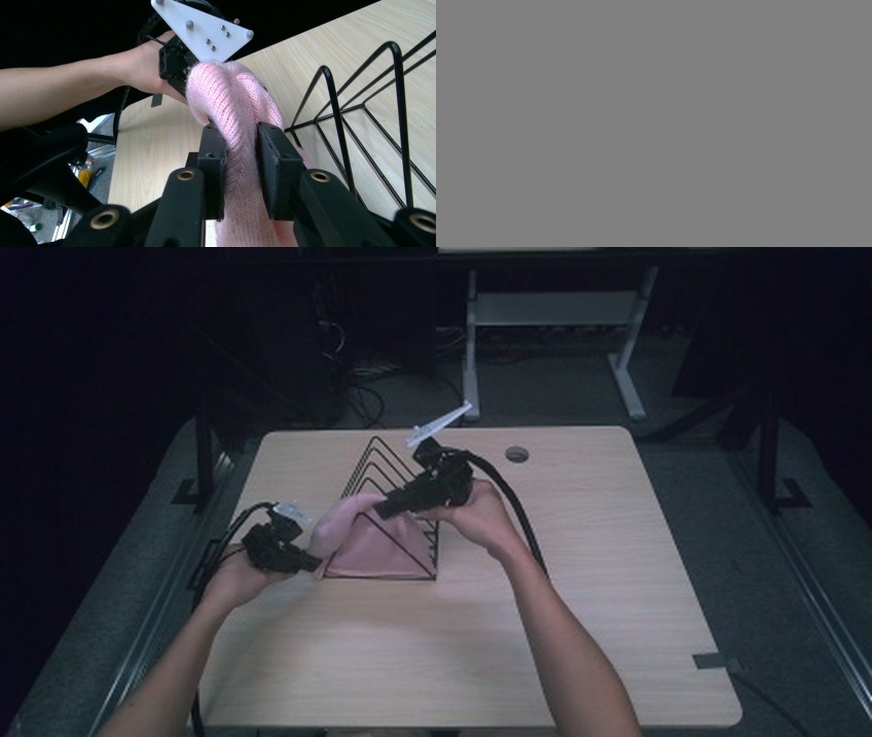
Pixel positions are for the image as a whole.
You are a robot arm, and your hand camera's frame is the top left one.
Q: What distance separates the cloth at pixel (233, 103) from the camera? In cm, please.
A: 9.4
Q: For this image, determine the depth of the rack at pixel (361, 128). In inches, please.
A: 10.6
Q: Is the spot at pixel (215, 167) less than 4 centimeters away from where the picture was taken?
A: no
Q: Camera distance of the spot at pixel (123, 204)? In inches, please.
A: 12.9
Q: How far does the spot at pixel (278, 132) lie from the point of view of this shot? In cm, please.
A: 9.5
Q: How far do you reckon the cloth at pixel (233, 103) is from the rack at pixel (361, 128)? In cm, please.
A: 24.4
